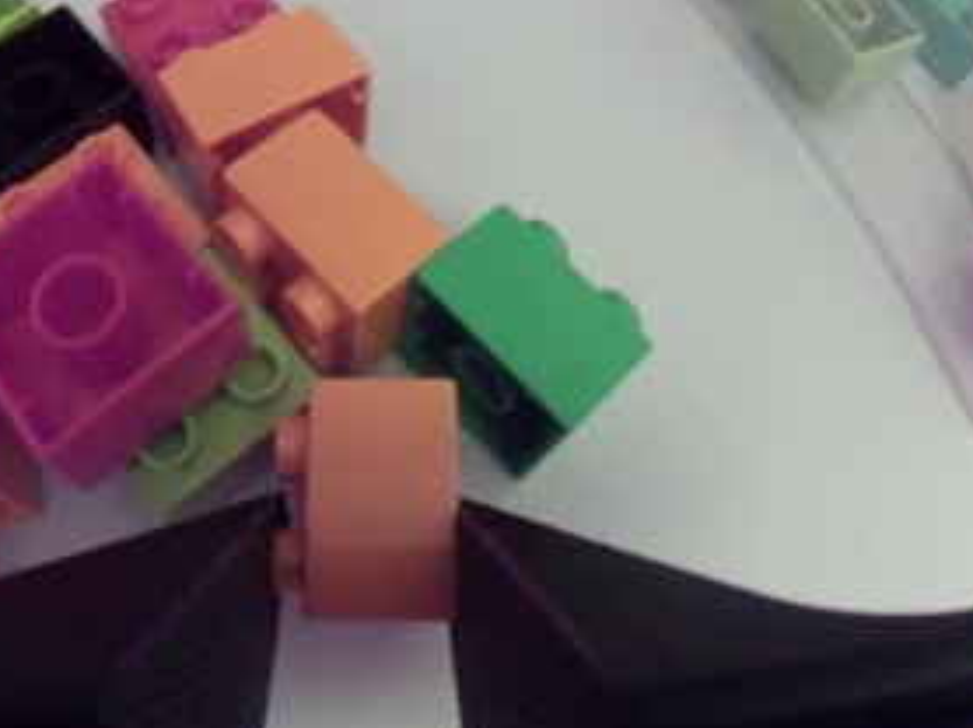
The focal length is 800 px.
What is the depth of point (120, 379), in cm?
10.1
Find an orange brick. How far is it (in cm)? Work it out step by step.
Pixel: (376, 474)
Opposite edges: (365, 379), (365, 617)
Apparent span = 617 − 379 = 238 px
Actual span ≈ 3.1 cm
Depth = focal length × actual span / apparent span = 800 × 3.1 / 238 = 10.4 cm
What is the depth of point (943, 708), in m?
0.037
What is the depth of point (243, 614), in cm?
7.7
